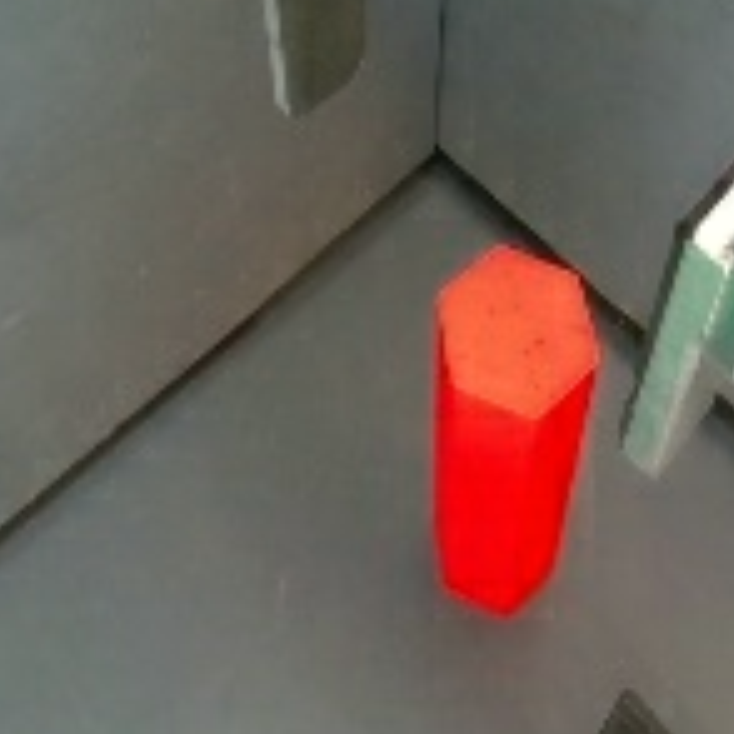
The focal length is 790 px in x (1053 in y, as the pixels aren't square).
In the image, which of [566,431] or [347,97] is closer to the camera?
[566,431]

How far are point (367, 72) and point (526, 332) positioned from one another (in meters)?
0.193

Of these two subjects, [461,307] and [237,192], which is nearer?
[461,307]

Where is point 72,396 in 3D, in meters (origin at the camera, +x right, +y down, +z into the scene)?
(-0.121, 0.009, 0.329)

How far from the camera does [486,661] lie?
0.288m

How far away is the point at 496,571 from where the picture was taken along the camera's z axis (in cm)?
27.0

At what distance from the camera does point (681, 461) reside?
32.2cm

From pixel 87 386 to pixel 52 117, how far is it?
83 millimetres

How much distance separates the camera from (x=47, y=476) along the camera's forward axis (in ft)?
1.068

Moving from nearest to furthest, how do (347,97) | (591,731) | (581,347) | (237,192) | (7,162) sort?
(581,347) → (591,731) → (7,162) → (237,192) → (347,97)

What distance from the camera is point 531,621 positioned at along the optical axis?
29.4 cm

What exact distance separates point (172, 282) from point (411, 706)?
6.69 inches

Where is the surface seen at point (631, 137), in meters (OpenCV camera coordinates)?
(0.118, -0.077, 0.341)

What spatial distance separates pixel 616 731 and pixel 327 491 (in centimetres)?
13.6

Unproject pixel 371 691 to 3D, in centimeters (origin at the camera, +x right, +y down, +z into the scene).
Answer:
(0.2, 8.9, 28.6)

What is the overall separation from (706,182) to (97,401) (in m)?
0.266

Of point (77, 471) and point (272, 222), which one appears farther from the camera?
point (272, 222)

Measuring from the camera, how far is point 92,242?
1.089ft

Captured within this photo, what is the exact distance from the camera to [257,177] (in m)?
0.364

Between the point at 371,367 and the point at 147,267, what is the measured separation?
102mm

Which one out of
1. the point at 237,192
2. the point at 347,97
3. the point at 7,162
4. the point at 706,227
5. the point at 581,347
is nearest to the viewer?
the point at 706,227

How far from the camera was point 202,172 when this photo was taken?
35.2 cm

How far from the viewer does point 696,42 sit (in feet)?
1.043
